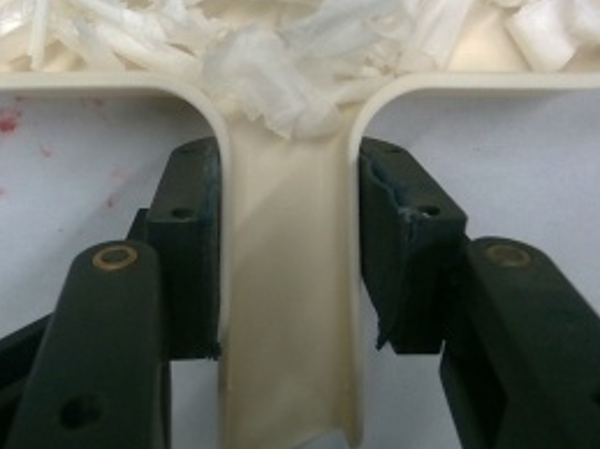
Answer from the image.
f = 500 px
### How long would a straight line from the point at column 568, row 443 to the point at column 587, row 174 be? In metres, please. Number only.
0.090

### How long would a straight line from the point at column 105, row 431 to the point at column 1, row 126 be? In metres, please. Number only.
0.093

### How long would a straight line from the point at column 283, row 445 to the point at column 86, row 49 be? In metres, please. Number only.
0.085

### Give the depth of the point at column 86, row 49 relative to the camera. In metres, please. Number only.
0.094

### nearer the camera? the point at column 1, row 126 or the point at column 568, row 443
point at column 568, row 443

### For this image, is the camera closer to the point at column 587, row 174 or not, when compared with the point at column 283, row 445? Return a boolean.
false

